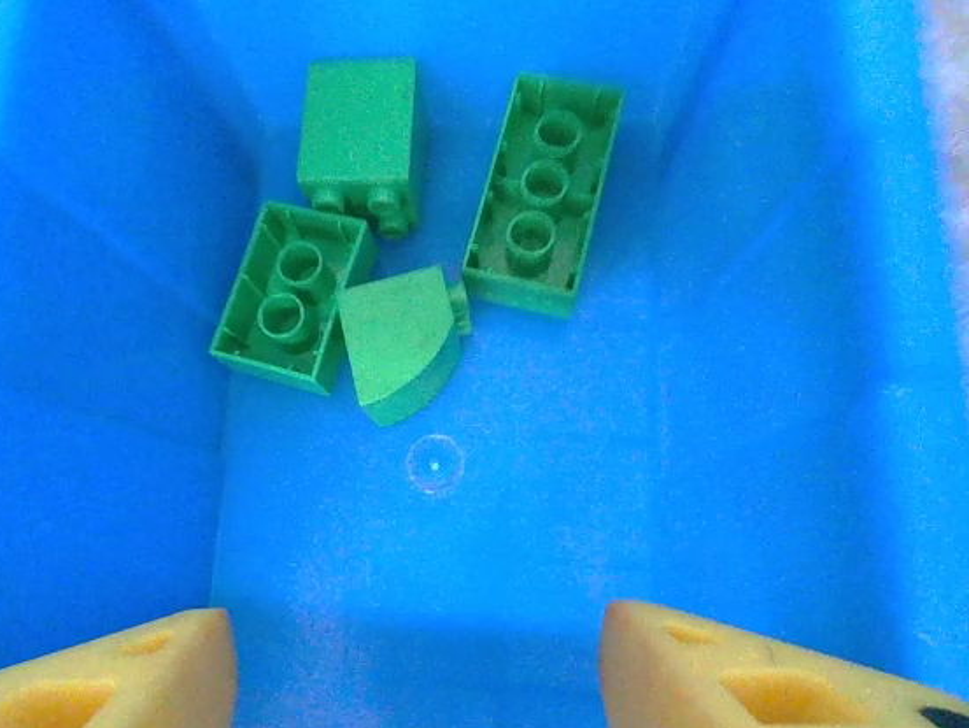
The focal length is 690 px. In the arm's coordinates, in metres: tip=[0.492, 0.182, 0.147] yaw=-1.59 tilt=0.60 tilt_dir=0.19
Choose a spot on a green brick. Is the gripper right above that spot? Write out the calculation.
Green brick: pixel (363, 111)
Where the gripper would land: (463, 561)
Gap right in the picture ≈ -0.022 m
Gap up in the picture ≈ 0.118 m
Picture right, in the arm's axes = (cos(yaw), sin(yaw)) = (cos(-1.59), sin(-1.59)) = (-0.019, -1.000)
Picture up, in the arm's axes = (-sin(yaw), cos(yaw)) = (1.000, -0.019)
Move = gap right × picture right + gap up × picture up = -0.022 × (-0.019, -1.000) + 0.118 × (1.000, -0.019) = (0.118, 0.020) m
Target = tip + move = (0.492, 0.182) + (0.118, 0.020) = (0.610, 0.202) m
Length of the move = √(0.118² + 0.020²) = 0.120 m
Lined up (within 0.02 m)? 0.120 ≥ 0.02, so no
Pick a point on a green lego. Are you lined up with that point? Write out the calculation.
Green lego: pixel (531, 239)
Where the gripper would land: (463, 561)
Gap right in the picture ≈ 0.021 m
Gap up in the picture ≈ 0.084 m
Picture right, in the arm's axes = (cos(yaw), sin(yaw)) = (cos(-1.59), sin(-1.59)) = (-0.019, -1.000)
Picture up, in the arm's axes = (-sin(yaw), cos(yaw)) = (1.000, -0.019)
Move = gap right × picture right + gap up × picture up = 0.021 × (-0.019, -1.000) + 0.084 × (1.000, -0.019) = (0.084, -0.023) m
Target = tip + move = (0.492, 0.182) + (0.084, -0.023) = (0.576, 0.159) m
Length of the move = √(0.084² + (-0.023)²) = 0.087 m
Lined up (within 0.02 m)? 0.087 ≥ 0.02, so no
